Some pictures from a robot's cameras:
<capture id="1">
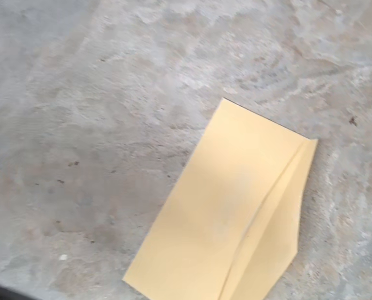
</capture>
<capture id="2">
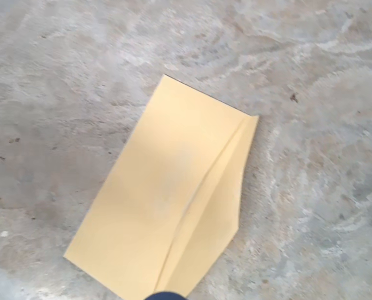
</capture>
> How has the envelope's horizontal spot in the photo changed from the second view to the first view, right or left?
Right
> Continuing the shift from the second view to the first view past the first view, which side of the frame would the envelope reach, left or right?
Right
